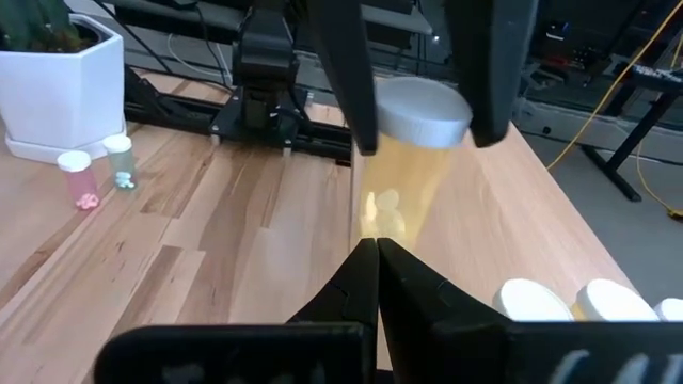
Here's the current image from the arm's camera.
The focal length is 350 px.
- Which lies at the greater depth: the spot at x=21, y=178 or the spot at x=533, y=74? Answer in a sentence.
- The farther one is the spot at x=533, y=74.
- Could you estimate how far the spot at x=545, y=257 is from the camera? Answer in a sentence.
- The depth is 23 cm.
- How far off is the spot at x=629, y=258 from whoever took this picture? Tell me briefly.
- Roughly 188 cm from the viewpoint.
